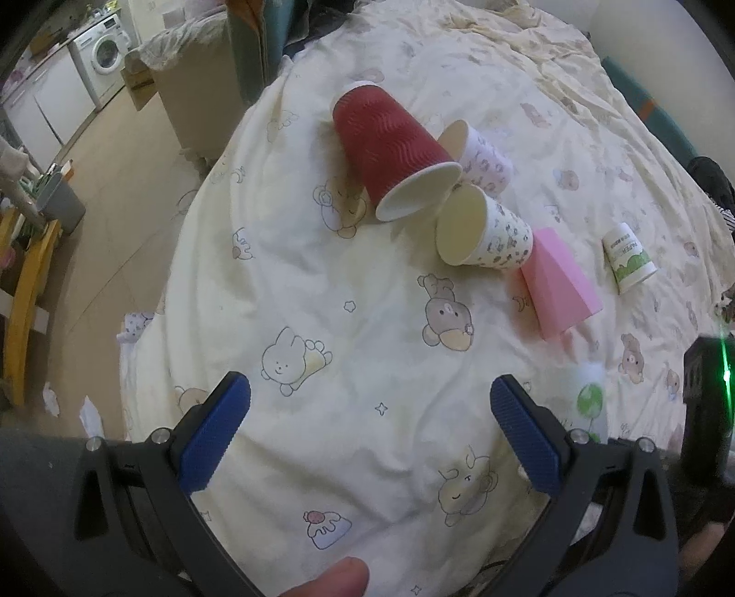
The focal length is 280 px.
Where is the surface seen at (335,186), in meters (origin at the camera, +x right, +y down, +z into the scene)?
(-0.031, -0.098, 0.243)

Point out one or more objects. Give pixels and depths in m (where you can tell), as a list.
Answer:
- washing machine (104,47)
- green-print cup (627,264)
- pink angular cup (557,285): 0.210 m
- red ribbed cup (391,152): 0.200 m
- cartoon-print bedsheet (348,321): 0.218 m

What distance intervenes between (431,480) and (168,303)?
24.3 cm

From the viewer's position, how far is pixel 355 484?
0.460ft

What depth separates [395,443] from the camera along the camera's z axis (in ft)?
0.542

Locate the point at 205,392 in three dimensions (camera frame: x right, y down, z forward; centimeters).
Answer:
(-10.9, 6.5, 15.7)

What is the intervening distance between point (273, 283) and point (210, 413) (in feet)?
0.434

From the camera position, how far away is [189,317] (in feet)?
0.599

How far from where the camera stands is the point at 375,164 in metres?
0.210

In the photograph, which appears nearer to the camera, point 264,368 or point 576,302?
point 264,368

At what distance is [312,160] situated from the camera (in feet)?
0.765

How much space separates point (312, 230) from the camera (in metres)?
0.228

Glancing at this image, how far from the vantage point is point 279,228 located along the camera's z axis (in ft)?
0.701

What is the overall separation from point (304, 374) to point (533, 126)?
0.511 m

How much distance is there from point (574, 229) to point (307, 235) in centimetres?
33.4

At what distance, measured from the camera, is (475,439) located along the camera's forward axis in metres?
0.178

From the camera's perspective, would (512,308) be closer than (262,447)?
No

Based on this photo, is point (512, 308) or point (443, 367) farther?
point (512, 308)
